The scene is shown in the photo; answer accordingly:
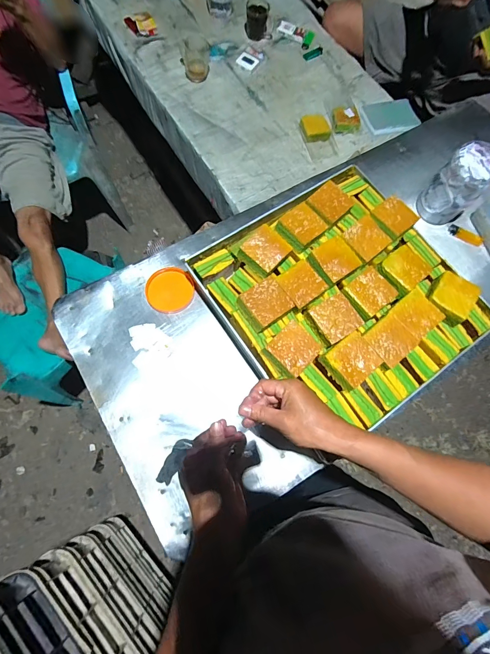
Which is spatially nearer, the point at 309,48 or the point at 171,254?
the point at 171,254

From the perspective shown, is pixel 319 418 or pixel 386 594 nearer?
pixel 386 594

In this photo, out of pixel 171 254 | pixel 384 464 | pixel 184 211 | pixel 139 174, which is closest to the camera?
pixel 384 464

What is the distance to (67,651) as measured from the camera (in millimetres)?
566

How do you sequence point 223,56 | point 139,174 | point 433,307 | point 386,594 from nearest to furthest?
point 386,594, point 433,307, point 223,56, point 139,174

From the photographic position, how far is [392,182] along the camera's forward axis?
82.8 cm

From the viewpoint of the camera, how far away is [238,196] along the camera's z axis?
87.9cm

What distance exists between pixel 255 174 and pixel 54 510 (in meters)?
1.413

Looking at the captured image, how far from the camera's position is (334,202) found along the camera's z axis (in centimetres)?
65.3

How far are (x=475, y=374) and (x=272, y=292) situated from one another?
1.331 meters

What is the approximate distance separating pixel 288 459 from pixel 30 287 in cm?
99.5

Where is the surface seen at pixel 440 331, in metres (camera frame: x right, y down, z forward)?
(0.367, 0.008, 0.617)

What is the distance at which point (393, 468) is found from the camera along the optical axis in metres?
0.379

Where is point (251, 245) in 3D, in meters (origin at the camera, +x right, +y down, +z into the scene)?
(0.012, -0.150, 0.608)

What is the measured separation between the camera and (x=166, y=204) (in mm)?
1721

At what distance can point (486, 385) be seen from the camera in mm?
1453

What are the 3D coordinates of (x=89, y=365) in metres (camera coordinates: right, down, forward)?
(-0.300, 0.073, 0.631)

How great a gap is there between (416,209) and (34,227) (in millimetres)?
1105

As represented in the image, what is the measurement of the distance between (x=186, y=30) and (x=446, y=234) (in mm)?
1058

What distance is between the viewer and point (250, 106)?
1.012 meters

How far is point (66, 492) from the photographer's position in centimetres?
129.4

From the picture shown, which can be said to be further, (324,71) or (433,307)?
(324,71)

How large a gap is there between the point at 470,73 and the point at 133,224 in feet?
4.774
